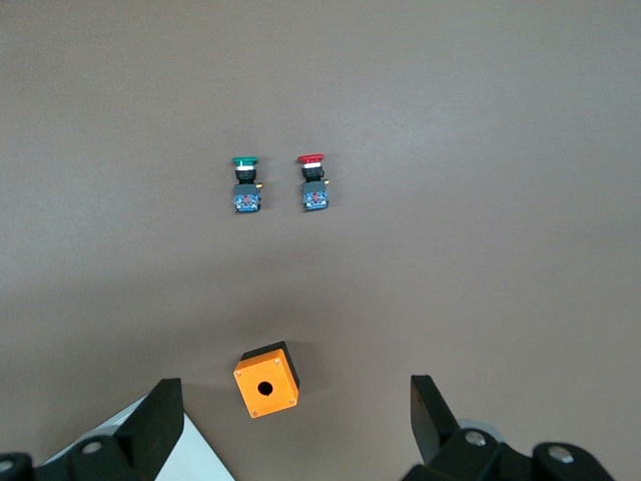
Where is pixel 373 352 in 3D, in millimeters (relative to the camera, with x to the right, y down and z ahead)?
(80, 175, 614)

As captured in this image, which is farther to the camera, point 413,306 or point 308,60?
point 413,306

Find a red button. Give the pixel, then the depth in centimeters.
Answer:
(312, 185), 55.0 centimeters

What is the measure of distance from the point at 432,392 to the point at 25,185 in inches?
26.80

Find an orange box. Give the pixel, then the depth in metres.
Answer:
[266,379], 0.557 metres

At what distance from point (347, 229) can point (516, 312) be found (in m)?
0.29

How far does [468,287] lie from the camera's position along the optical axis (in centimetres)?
59.6

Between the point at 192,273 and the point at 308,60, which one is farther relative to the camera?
the point at 192,273

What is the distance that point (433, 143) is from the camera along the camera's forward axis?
566 mm

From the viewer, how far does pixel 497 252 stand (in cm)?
58.7

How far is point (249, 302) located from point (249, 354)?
0.08 metres

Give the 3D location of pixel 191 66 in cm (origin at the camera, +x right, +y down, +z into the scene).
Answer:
(-18.9, -25.3, 55.5)

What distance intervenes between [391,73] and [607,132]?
0.33 meters

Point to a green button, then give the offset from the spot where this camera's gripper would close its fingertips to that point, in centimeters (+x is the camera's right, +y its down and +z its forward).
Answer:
(244, 185), offset (-10.0, -14.0, 38.8)

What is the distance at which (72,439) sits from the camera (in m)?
0.64

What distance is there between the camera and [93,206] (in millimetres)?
588

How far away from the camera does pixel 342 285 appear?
1.967 ft

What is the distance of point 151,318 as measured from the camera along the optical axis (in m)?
0.61

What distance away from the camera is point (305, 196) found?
55.3cm

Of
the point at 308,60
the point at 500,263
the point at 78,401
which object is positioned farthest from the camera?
the point at 78,401
